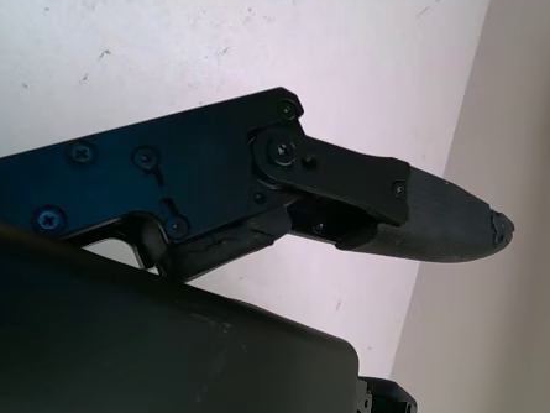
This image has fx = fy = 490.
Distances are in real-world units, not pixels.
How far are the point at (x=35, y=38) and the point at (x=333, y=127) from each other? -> 25.6cm
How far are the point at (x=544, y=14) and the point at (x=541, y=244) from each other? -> 37.2cm
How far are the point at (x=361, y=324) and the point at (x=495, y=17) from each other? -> 55.6cm
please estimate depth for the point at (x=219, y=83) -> 29.1cm
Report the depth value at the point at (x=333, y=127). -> 41.3cm
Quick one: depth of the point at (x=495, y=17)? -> 75.8cm
